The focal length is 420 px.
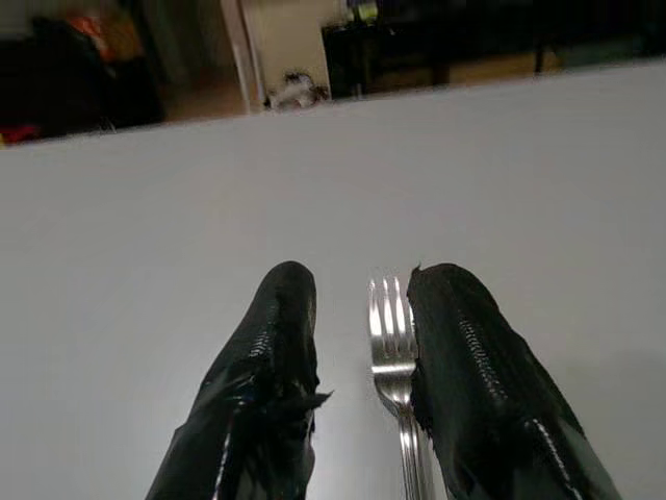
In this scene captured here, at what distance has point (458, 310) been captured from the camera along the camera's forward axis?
0.075 m

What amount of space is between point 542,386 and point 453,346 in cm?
1.4

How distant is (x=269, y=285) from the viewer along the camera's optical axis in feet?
0.284

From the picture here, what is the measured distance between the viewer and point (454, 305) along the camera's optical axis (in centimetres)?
7.7

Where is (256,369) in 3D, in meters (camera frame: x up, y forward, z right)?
(-0.019, 0.065, -0.012)

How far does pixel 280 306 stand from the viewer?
76 mm

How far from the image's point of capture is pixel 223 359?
68 mm

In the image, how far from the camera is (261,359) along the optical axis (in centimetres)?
6.6

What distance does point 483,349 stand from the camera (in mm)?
66

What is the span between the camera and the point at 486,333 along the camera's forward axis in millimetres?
69

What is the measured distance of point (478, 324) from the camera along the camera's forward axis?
7.1 centimetres

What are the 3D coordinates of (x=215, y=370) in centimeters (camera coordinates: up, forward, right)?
(-2.0, 6.6, -1.9)

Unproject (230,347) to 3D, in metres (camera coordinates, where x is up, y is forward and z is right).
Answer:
(-0.017, 0.070, -0.017)
